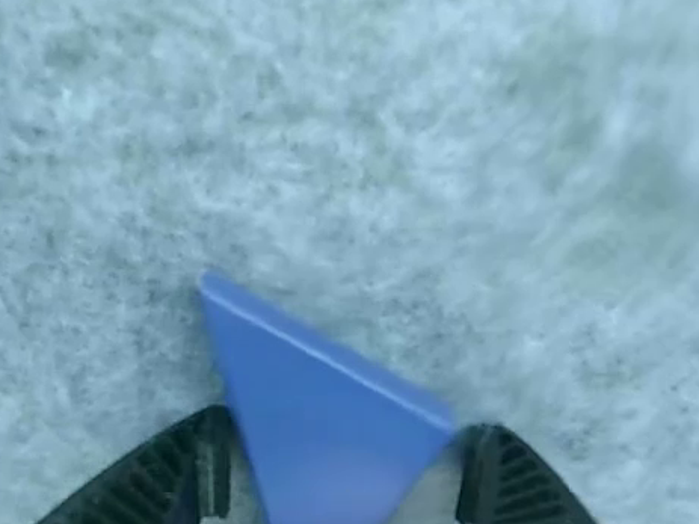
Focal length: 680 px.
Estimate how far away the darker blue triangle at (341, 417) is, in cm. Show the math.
Physical size ~ 3.0 cm
Endpoints: (245, 447), (426, 391)
Apparent size = sqrt((426 - 245)**2 + (447 - 391)**2) = 189 px
Distance = focal length * physical size / apparent size = 680 * 3.0 / 189 = 10.8 cm
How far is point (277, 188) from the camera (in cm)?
10.3
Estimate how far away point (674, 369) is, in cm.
11.0
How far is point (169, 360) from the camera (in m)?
0.11
